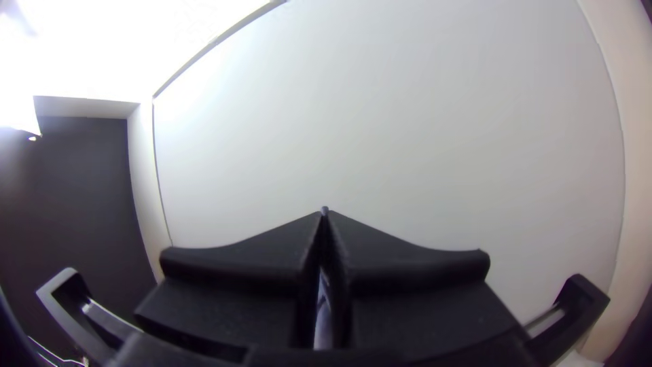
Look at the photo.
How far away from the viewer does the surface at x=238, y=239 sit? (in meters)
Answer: About 0.726 m
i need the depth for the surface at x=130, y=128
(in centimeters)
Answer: About 120.4 cm
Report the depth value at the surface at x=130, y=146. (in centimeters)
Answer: About 120.4 cm
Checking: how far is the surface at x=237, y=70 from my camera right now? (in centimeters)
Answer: About 70.5 cm
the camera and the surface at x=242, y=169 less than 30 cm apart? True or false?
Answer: False
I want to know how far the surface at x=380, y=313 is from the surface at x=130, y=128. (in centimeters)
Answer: About 182.9 cm
